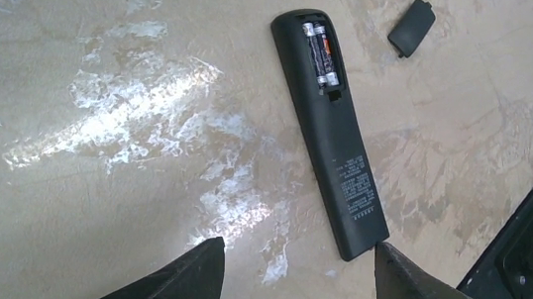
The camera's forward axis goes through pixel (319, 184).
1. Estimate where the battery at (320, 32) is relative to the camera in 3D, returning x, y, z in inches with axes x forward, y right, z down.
(10.7, 0.0, -4.2)
